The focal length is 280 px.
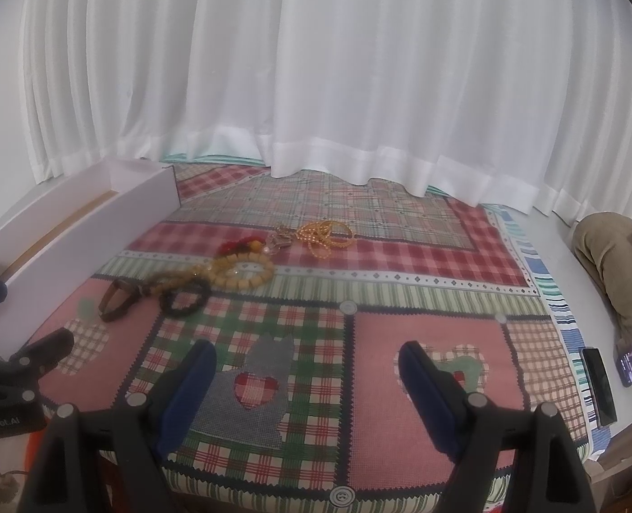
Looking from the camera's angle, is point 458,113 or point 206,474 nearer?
point 206,474

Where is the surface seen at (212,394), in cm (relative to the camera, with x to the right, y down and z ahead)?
(-11.0, 14.7, 25.4)

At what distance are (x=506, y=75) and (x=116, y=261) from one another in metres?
0.924

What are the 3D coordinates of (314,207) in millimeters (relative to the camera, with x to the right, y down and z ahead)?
(-2, -99, 557)

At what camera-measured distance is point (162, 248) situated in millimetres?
434

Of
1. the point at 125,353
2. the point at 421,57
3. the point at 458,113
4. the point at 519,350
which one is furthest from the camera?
the point at 458,113

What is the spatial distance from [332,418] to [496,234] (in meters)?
0.542

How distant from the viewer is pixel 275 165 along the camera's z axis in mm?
636

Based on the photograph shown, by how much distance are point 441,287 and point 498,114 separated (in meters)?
0.469

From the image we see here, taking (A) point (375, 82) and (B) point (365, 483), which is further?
(A) point (375, 82)

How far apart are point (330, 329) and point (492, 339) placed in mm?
241

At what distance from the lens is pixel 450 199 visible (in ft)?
2.112

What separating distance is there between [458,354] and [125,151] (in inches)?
38.69

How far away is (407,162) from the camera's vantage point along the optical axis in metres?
0.625

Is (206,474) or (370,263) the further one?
(370,263)

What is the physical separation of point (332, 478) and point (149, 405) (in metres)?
0.220

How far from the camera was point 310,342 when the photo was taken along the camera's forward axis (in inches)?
12.57

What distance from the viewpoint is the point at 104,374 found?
0.241m

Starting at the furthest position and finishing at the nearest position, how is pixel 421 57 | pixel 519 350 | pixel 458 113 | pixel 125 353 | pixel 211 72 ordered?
1. pixel 211 72
2. pixel 458 113
3. pixel 421 57
4. pixel 519 350
5. pixel 125 353

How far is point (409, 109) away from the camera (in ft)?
1.837

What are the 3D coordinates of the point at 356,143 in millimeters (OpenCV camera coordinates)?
(96, -264, 604)

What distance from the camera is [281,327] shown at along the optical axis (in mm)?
333

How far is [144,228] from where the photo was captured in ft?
1.510
